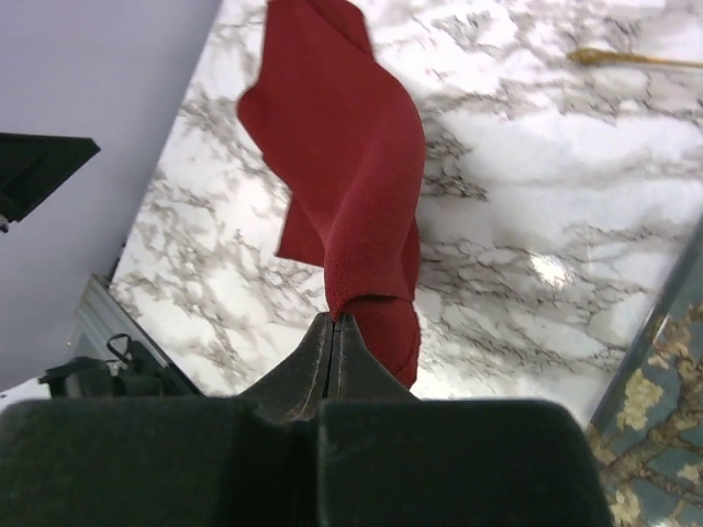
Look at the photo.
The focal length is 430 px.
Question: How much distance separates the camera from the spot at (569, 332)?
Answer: 36.0cm.

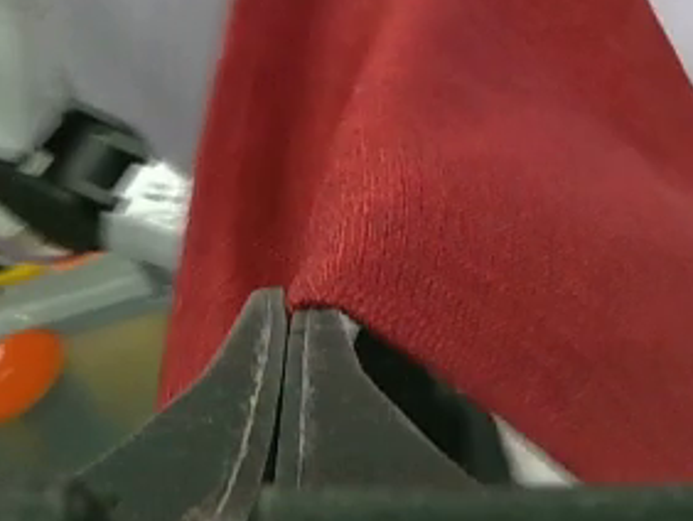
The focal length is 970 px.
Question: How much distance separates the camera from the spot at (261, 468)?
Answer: 8.3cm.

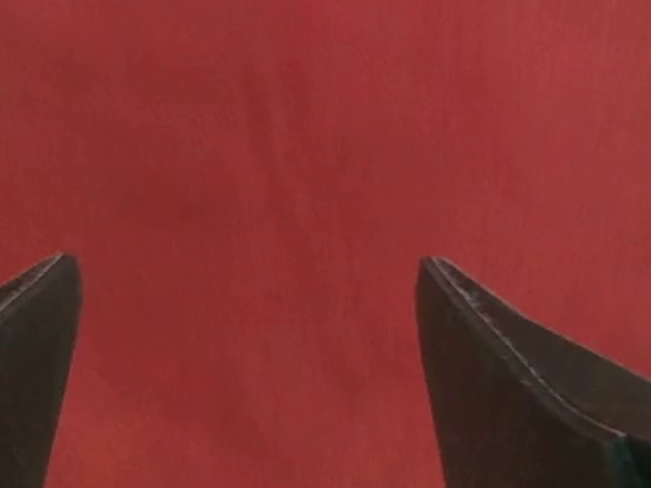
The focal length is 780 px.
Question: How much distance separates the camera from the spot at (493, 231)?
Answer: 28.2cm.

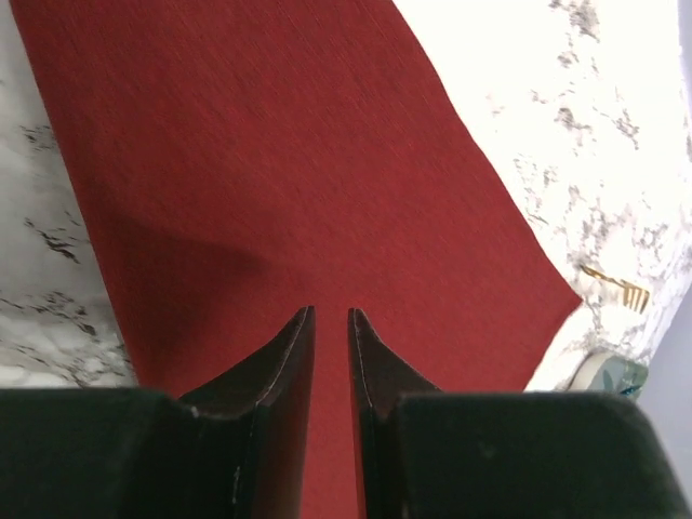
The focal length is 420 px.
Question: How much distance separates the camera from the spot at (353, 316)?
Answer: 13.4cm.

